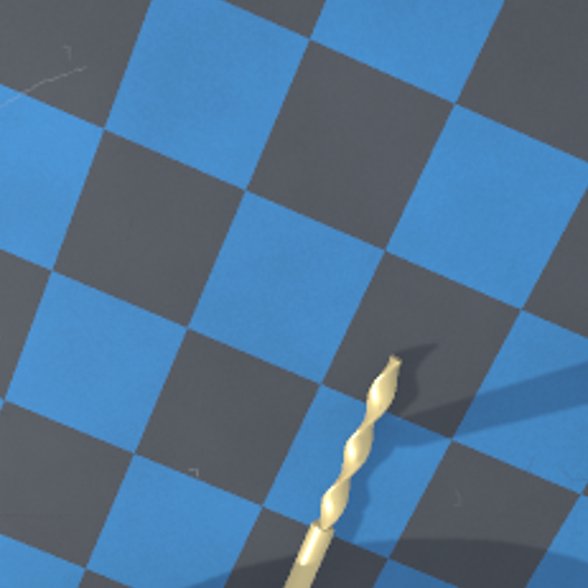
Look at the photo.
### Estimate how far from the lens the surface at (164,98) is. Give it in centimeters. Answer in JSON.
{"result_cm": 18.3}

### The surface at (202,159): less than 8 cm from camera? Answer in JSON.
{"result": false}

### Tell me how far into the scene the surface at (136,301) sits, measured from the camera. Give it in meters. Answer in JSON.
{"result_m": 0.189}

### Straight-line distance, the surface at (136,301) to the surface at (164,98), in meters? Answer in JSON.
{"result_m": 0.040}

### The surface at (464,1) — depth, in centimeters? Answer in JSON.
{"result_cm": 18.2}

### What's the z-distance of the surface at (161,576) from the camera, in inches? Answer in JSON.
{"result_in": 7.9}

